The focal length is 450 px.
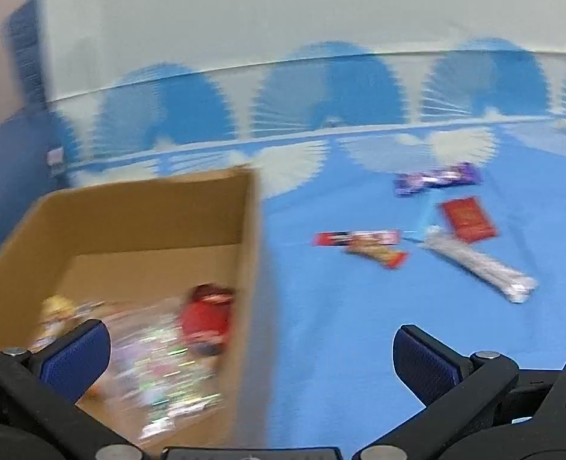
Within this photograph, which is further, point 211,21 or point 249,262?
point 211,21

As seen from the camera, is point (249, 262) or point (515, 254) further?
point (515, 254)

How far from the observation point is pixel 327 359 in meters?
0.436

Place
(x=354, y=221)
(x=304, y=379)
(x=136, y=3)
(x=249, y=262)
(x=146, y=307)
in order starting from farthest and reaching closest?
(x=136, y=3) → (x=354, y=221) → (x=146, y=307) → (x=304, y=379) → (x=249, y=262)

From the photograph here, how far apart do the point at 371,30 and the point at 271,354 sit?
564mm

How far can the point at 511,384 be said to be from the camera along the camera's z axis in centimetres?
8.0

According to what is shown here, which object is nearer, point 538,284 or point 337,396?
point 337,396

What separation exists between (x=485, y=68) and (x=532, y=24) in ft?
0.441

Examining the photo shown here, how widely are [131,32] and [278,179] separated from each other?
372 mm

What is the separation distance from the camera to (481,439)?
0.195ft

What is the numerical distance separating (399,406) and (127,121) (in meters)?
0.661

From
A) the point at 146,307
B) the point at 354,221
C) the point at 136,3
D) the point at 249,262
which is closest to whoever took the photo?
the point at 249,262

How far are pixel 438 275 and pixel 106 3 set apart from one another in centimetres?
69.7

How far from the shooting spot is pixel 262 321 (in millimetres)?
385

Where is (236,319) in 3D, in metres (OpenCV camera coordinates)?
(-0.034, 0.066, 0.323)

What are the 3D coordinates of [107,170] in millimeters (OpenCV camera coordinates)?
(-330, -112, 800)

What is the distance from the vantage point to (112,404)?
369 millimetres

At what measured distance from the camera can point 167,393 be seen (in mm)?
370

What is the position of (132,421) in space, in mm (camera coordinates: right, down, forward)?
(-128, 168, 350)

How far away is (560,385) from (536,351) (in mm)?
384

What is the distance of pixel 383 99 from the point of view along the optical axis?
29.81 inches

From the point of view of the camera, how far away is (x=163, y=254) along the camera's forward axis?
1.848 ft

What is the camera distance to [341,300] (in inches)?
19.60
